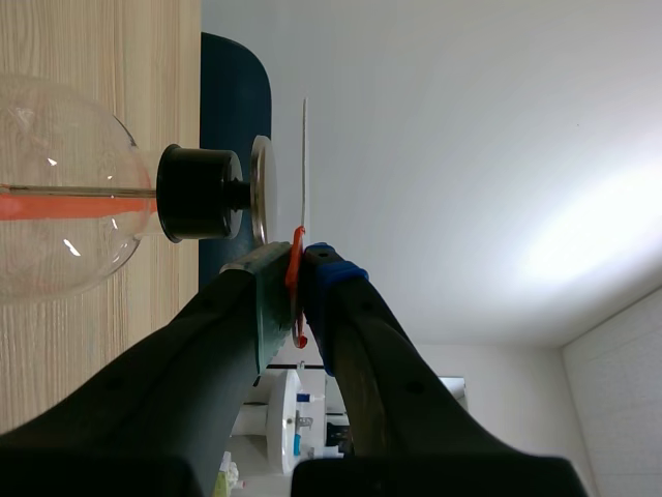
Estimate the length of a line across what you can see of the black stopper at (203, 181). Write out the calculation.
True size ≈ 3.5 cm
Endpoints: (203, 150), (203, 238)
Size in the image = 238 - 150 = 88 px
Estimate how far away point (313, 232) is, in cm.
152.0
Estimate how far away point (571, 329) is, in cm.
224.8
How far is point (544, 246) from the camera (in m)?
1.56
